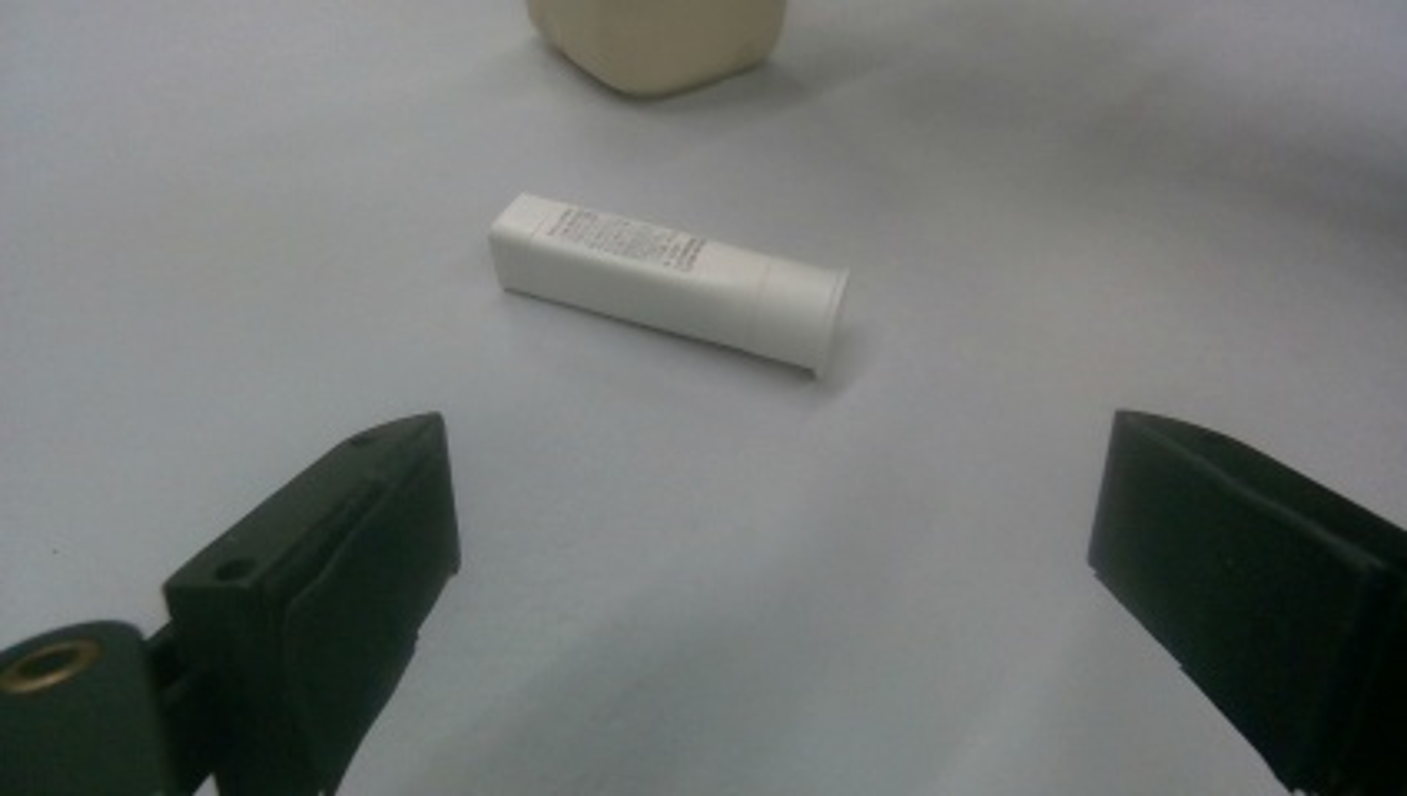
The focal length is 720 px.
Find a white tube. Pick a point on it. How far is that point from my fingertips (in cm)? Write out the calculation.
Where the fingertips would meet: pixel (765, 446), depth ≈ 11.4 cm
White tube: pixel (668, 280), depth ≈ 17.1 cm
Ahead = object depth - fingertip depth = 17.1 - 11.4 = 5.7 cm
Right of the fingertips ≈ -1.8 cm
Down from the fingertips ≈ -3.6 cm
Straight-line distance = sqrt(ahead^2 + right^2 + down^2) = sqrt(5.7^2 + (-1.8)^2 + (-3.6)^2) = 7.0 cm
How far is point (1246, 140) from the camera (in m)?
0.28
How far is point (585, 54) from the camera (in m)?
0.25
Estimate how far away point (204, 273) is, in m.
0.19
